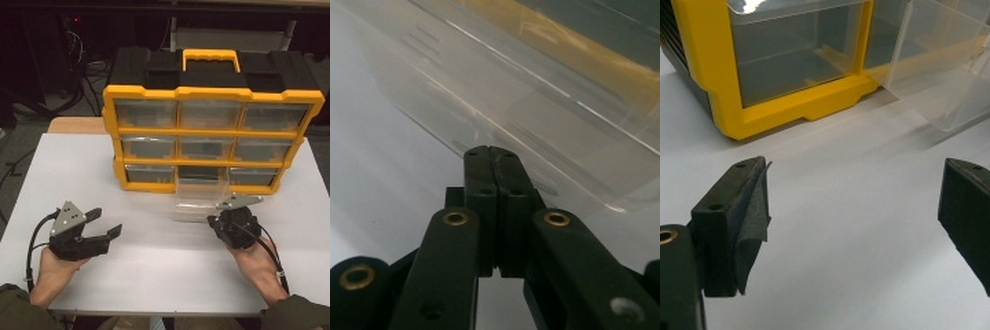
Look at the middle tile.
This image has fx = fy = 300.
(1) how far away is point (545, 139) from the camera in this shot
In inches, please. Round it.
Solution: I'd estimate 7 inches.
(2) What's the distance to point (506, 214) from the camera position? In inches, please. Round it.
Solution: About 3 inches.
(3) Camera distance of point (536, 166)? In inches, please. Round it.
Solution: It's 6 inches away.
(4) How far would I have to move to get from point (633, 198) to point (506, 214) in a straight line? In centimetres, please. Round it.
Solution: Somewhere around 10 centimetres.
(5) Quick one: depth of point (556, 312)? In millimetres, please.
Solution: 64 millimetres from the camera.
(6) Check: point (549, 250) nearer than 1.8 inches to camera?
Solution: No
